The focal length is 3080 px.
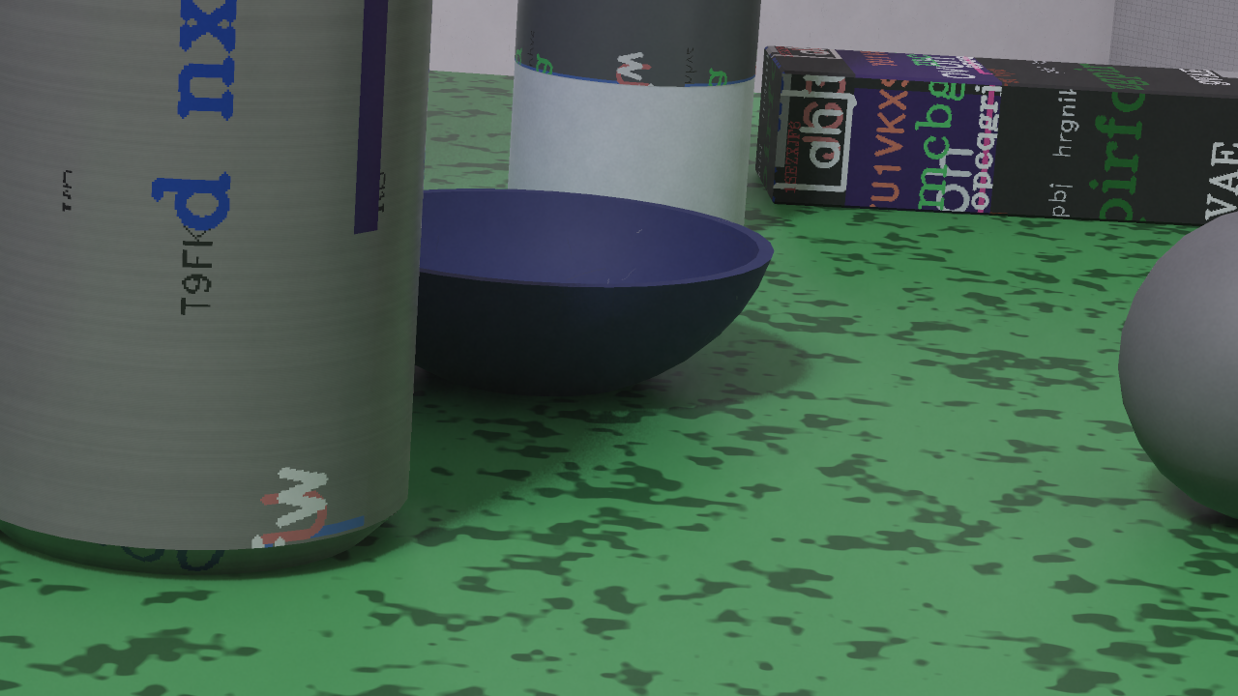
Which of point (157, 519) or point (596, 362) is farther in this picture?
point (596, 362)

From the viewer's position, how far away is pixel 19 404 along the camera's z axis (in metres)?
0.477

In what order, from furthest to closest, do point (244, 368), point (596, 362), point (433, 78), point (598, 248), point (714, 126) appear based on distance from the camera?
1. point (433, 78)
2. point (714, 126)
3. point (598, 248)
4. point (596, 362)
5. point (244, 368)

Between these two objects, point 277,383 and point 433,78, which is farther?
point 433,78

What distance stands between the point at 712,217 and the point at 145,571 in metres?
0.199

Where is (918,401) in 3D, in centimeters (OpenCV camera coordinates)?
(6.0, 1.1, 61.9)

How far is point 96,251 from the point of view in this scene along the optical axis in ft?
1.527

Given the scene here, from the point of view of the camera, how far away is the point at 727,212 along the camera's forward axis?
758 mm

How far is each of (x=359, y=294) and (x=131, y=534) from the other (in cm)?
5.1

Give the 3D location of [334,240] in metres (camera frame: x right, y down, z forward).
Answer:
(-0.044, -0.017, 0.474)

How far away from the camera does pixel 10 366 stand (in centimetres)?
47.7

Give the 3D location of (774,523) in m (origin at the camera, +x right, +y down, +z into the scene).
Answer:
(0.027, 0.030, 0.530)

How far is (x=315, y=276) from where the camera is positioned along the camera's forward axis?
47.3 cm

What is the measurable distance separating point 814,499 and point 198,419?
126 mm

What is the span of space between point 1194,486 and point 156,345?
0.611ft

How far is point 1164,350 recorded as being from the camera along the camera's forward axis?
530 millimetres

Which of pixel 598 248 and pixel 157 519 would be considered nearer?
pixel 157 519

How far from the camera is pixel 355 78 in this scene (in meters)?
0.469

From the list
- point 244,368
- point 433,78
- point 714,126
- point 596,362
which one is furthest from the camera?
point 433,78

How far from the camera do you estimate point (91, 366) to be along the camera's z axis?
47.0 centimetres

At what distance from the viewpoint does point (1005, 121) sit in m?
0.812

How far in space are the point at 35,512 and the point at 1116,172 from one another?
16.19 inches

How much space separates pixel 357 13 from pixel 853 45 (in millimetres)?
4007
